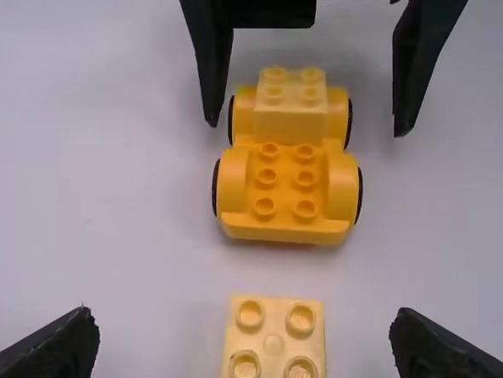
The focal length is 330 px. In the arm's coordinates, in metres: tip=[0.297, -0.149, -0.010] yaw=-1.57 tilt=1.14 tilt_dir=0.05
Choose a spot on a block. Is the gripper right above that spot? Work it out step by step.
Block: at (274, 355)
Where the gripper would land: (243, 336)
Error right in the picture ≈ 0.009 m
Error up in the picture ≈ -0.006 m
Picture right, in the arm's axes = (cos(yaw), sin(yaw)) = (cos(-1.57), sin(-1.57)) = (0.001, -1.000)
Picture up, in the arm's axes = (-sin(yaw), cos(yaw)) = (1.000, 0.001)
Move = error right × picture right + error up × picture up = 0.009 × (0.001, -1.000) + (-0.006) × (1.000, 0.001) = (-0.006, -0.009) m
Goal = tip + move = (0.297, -0.149) + (-0.006, -0.009) = (0.291, -0.158) m
Distance to move = √((-0.006)² + (-0.009)²) = 0.011 m
Lined up (within 0.02 m)? 0.011 < 0.02, so yes
